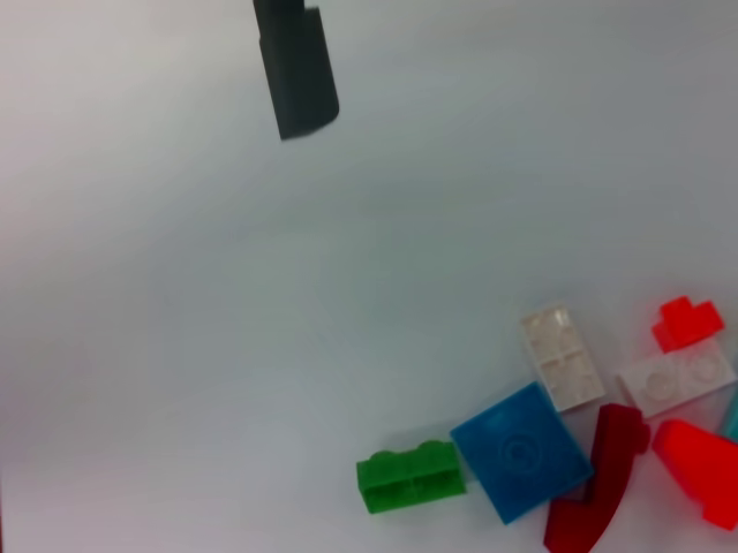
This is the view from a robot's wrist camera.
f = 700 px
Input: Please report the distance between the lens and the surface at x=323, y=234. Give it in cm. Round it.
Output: roughly 25 centimetres
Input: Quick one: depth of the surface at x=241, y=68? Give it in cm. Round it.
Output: roughly 27 centimetres
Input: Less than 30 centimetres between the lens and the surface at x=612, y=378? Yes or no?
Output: yes
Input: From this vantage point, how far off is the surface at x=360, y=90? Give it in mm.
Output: roughly 261 millimetres
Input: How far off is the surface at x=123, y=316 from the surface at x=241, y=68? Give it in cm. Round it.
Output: roughly 10 centimetres
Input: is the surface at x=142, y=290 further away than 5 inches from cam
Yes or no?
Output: yes
